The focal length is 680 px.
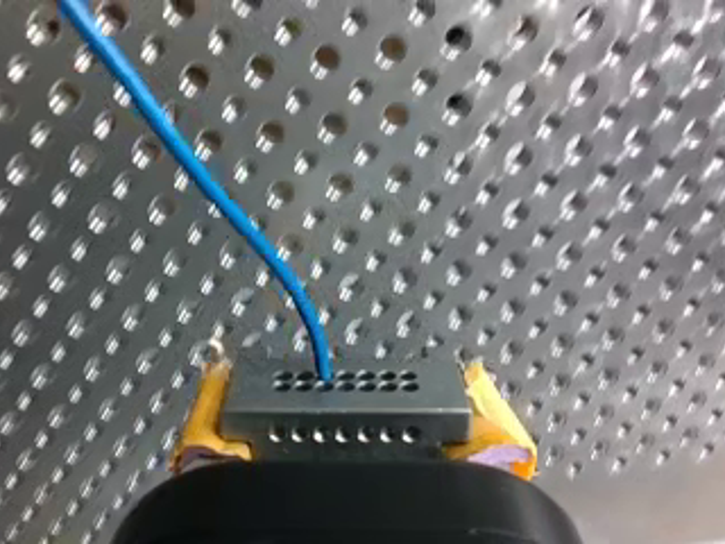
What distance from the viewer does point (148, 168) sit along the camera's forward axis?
0.724ft

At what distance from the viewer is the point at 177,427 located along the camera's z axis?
276mm

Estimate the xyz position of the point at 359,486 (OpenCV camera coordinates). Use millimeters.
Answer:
(0, 25, 78)

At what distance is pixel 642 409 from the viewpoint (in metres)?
0.30

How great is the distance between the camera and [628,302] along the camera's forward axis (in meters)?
0.27

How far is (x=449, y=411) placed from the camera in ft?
0.38

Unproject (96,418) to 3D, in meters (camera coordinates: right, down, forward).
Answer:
(-0.107, 0.059, 0.269)

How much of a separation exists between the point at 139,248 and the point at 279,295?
5.2 centimetres

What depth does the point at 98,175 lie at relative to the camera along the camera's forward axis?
0.723ft

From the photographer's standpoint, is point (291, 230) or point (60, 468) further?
point (60, 468)

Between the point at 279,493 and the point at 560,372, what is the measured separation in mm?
226

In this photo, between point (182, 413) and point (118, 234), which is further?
point (182, 413)

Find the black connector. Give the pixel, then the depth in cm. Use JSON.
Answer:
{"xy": [347, 400], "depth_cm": 11.6}

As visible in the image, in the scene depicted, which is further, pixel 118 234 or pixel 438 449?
pixel 118 234

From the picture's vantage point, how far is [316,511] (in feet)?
0.24

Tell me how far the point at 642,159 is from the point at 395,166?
0.08 m

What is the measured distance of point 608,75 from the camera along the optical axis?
0.730 ft

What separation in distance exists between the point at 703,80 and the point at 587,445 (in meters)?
0.16
